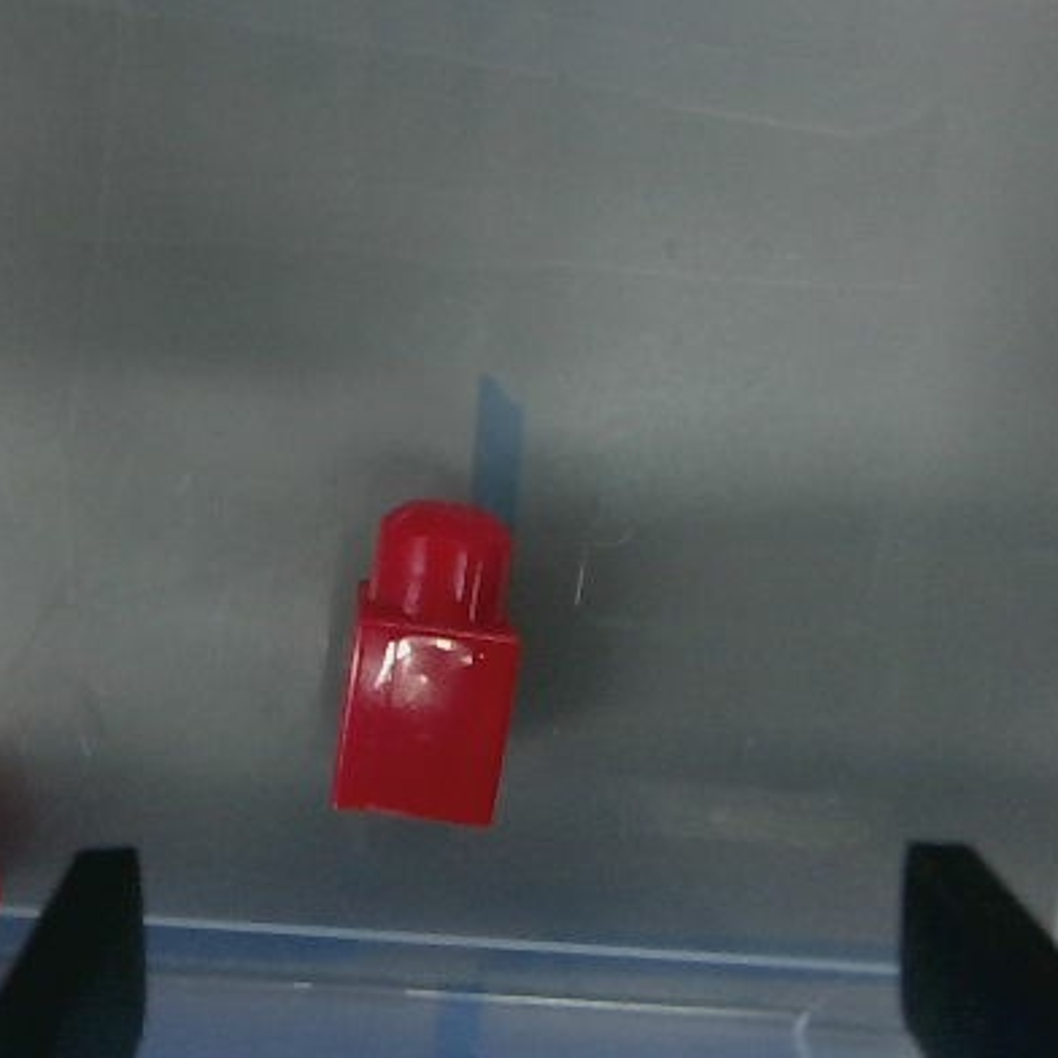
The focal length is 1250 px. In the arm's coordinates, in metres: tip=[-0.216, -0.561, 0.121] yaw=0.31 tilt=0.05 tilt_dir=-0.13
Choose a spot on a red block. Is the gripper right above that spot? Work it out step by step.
Red block: at (427, 719)
Going straight down, the gripper lands at: (480, 670)
Gap right in the picture ≈ -0.009 m
Gap up in the picture ≈ -0.010 m
Picture right, in the arm's axes = (cos(yaw), sin(yaw)) = (cos(0.31), sin(0.31)) = (0.952, 0.305)
Picture up, in the arm's axes = (-sin(yaw), cos(yaw)) = (-0.305, 0.952)
Move = gap right · picture right + gap up · picture up = -0.009 · (0.952, 0.305) + (-0.010) · (-0.305, 0.952) = (-0.006, -0.012) m
New position = tip + move = (-0.216, -0.561) + (-0.006, -0.012) = (-0.222, -0.573) m
Distance to move = √((-0.006)² + (-0.012)²) = 0.013 m
Lined up (within 0.02 m)? 0.013 < 0.02, so yes
